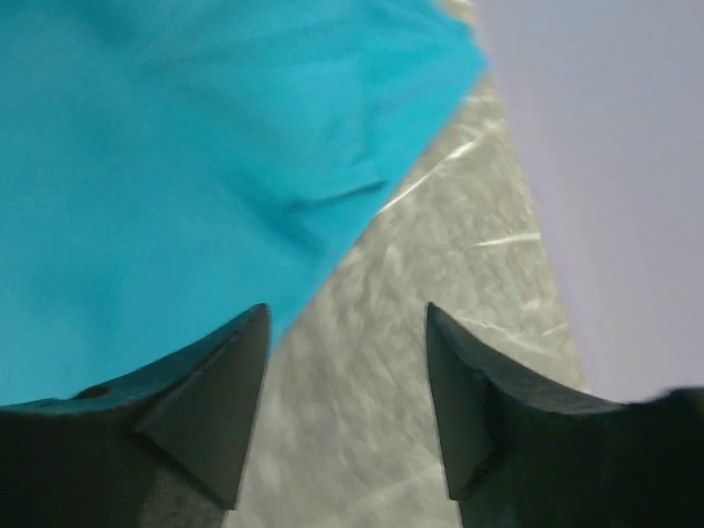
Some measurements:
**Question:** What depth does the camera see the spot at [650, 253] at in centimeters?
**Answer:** 27.9

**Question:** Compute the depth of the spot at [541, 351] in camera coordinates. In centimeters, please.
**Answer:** 34.3

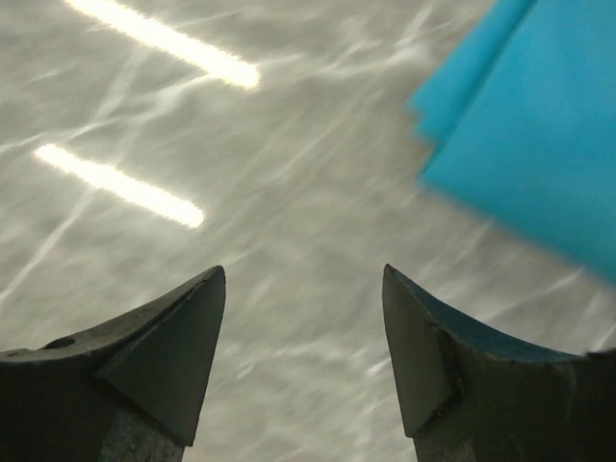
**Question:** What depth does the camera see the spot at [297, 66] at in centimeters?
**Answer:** 21.3

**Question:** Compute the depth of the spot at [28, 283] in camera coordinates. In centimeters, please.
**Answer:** 25.9

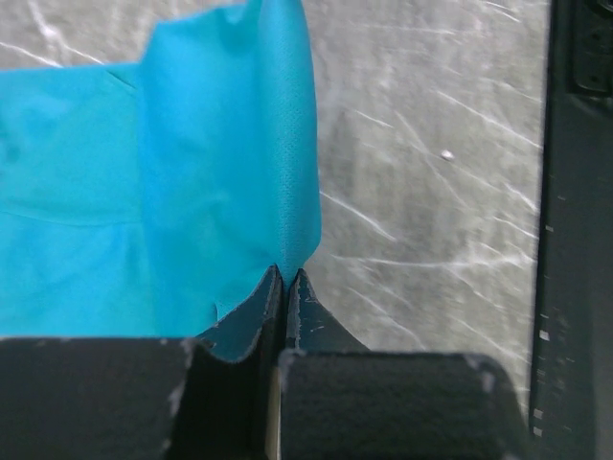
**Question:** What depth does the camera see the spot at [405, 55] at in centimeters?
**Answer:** 31.8

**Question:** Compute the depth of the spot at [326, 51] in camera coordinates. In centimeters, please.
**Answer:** 32.1

